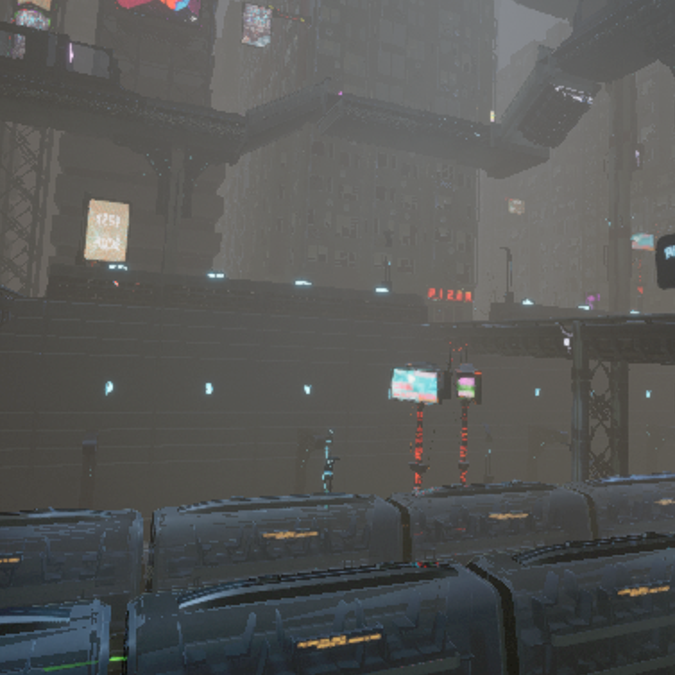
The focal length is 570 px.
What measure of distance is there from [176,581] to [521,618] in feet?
47.3

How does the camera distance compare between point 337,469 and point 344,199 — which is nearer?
point 337,469

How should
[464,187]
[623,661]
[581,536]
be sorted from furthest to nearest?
[464,187]
[581,536]
[623,661]

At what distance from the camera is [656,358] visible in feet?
81.2

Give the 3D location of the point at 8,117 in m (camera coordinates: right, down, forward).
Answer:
(-20.14, -13.63, 34.91)

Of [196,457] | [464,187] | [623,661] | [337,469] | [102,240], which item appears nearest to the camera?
[623,661]

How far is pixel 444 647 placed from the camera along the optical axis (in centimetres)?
1322

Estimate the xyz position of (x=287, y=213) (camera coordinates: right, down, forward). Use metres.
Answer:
(-4.48, -11.37, 51.29)

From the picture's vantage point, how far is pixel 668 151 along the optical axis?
6811cm

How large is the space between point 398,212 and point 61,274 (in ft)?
93.2

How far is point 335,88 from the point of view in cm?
4763

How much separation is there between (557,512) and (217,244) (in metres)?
32.4

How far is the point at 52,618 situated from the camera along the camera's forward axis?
11083 millimetres

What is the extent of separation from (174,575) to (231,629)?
2.31m

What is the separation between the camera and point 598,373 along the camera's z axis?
150 ft

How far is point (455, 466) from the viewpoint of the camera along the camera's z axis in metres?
41.2

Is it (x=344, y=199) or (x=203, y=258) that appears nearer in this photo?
(x=203, y=258)

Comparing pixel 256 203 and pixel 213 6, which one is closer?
pixel 213 6

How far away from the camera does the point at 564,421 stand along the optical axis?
146ft

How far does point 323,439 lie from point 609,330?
16.6m

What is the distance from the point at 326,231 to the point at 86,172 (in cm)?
1902

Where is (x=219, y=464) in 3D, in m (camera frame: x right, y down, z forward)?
(-6.99, 7.40, 35.24)

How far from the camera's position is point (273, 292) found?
121 feet
